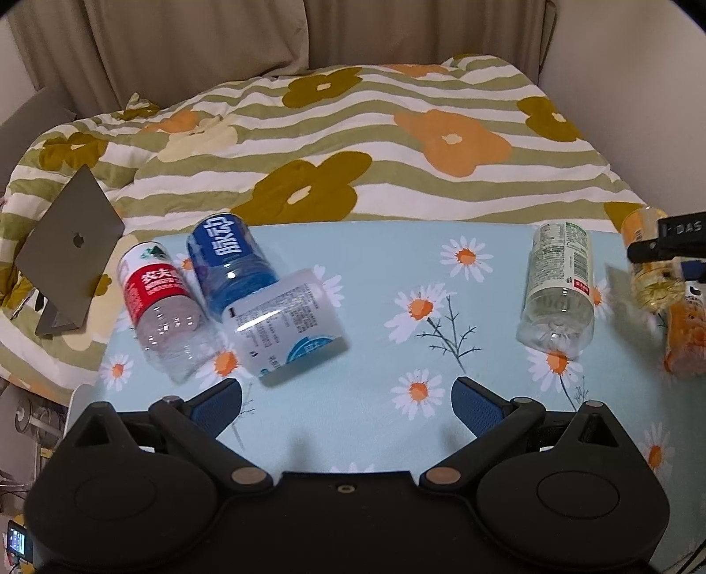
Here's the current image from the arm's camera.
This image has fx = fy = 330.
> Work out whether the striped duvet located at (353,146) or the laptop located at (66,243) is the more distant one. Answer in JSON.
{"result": "striped duvet"}
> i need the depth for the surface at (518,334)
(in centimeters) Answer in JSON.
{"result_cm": 25.0}
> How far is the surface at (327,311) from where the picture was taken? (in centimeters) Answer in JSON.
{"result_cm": 22.3}
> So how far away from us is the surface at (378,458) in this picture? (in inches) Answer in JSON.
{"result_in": 8.5}
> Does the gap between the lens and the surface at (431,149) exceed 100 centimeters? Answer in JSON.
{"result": false}
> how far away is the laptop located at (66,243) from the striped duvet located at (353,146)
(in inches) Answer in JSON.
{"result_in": 24.2}
